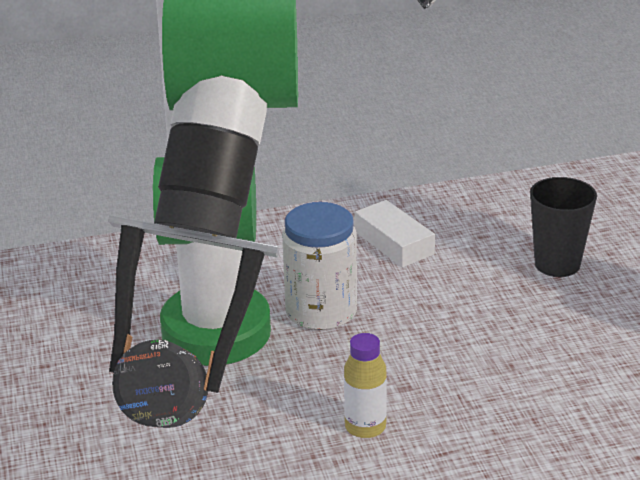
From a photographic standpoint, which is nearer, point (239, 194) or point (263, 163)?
point (239, 194)

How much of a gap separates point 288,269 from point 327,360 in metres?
0.11

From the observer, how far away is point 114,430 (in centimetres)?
144.1

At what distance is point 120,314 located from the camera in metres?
1.07

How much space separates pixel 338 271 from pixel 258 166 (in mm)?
1789

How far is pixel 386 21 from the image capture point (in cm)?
399.5

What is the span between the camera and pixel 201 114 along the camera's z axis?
1068mm

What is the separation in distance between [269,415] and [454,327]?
0.25 m

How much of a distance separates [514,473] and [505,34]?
105.33 inches

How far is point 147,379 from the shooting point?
1026mm

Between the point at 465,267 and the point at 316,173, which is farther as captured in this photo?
the point at 316,173

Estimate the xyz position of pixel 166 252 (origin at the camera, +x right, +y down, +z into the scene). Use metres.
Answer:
(-0.190, 0.015, 1.723)

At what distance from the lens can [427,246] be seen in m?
1.69

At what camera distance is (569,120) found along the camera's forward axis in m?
3.46

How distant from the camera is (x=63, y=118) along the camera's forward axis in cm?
353.4

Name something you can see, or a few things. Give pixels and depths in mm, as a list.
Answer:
- cup (561, 223): 1606 mm

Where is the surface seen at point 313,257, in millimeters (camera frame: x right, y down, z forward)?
(-7, 19, 1520)

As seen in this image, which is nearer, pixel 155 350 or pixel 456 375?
pixel 155 350
